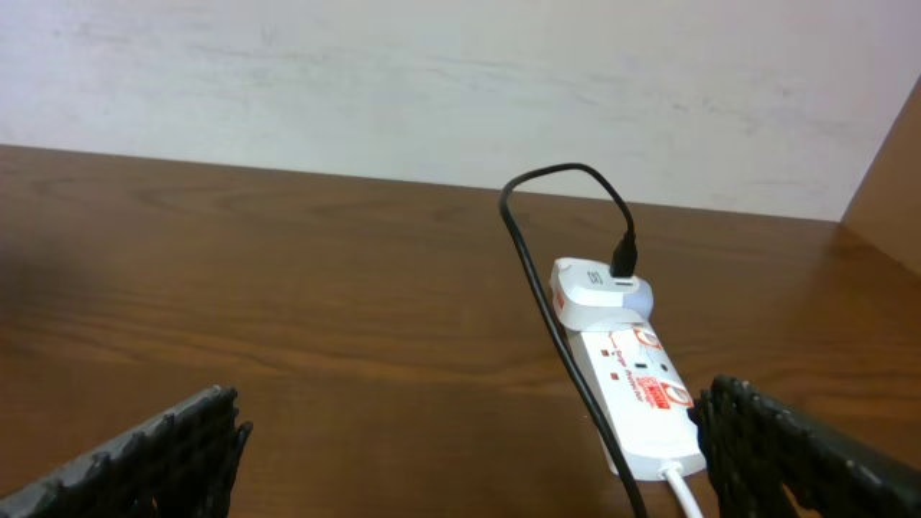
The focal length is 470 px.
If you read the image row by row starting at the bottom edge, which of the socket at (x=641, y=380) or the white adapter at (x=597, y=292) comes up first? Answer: the socket
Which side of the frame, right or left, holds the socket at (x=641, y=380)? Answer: right
